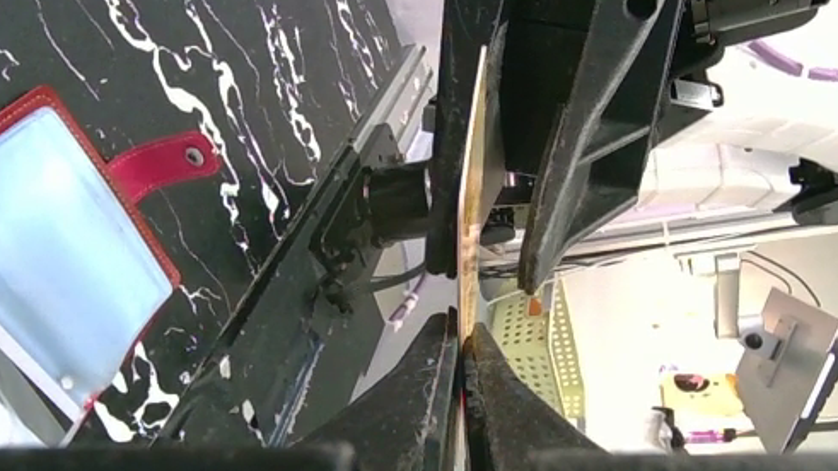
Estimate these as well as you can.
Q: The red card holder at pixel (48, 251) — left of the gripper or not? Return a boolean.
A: true
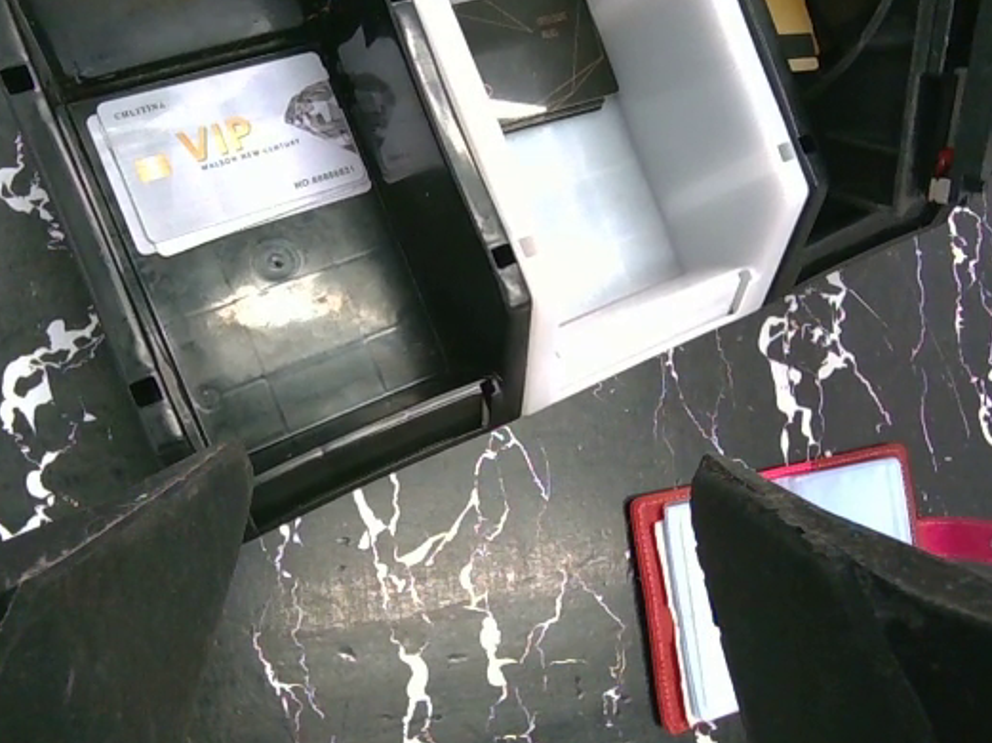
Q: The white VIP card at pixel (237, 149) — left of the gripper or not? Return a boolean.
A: true
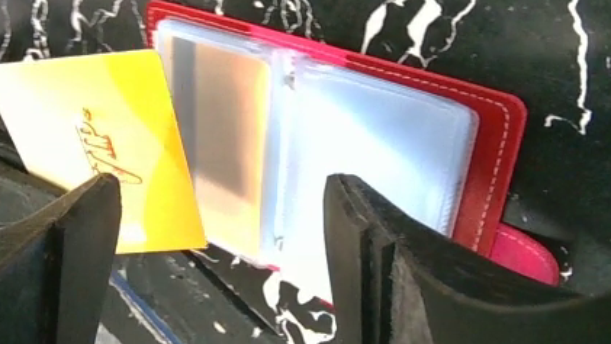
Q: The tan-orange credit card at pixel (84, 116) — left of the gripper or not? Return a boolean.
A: true
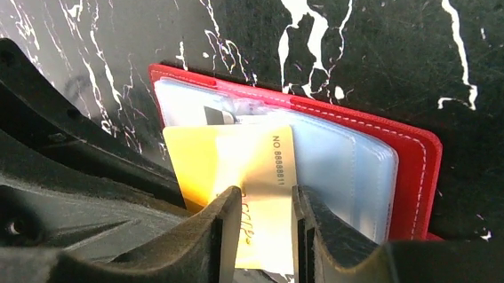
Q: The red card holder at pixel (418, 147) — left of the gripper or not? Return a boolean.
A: false
